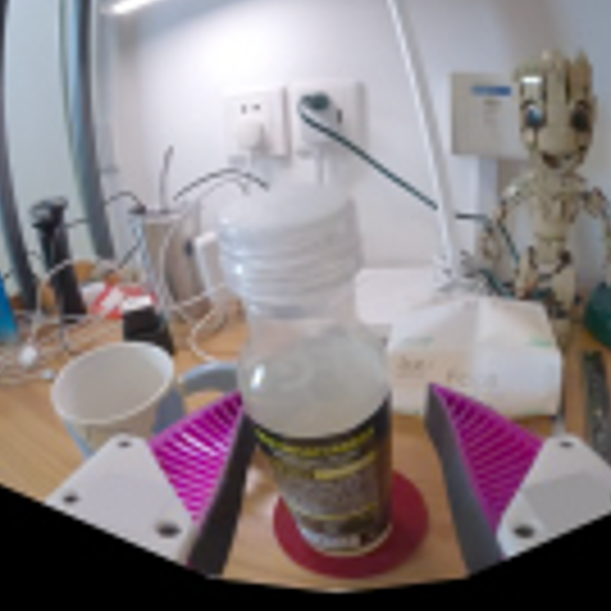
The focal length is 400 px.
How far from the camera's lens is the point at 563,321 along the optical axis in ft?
0.979

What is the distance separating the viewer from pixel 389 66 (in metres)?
0.372

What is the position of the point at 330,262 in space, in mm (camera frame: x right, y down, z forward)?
(6, -10, 94)

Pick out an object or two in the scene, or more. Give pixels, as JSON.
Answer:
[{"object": "tabletop", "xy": [20, 435]}]

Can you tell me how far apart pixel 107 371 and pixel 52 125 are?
1.779 ft

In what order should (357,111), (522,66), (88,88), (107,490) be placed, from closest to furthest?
(107,490), (522,66), (357,111), (88,88)

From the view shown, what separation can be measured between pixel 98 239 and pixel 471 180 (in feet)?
1.824

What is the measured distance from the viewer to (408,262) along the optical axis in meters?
0.472

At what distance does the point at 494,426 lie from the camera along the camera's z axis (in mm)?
110

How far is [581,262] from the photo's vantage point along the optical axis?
395 millimetres

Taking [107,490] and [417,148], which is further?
[417,148]

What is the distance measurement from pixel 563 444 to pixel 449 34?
41.7 cm

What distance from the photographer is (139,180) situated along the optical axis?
21.79 inches

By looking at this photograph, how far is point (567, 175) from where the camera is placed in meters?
0.246

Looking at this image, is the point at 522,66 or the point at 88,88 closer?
the point at 522,66

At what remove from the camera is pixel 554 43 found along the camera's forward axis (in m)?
0.295

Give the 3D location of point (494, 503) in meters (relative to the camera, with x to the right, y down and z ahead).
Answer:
(0.041, 0.048, 0.076)

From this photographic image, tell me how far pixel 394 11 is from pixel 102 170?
1.639 feet
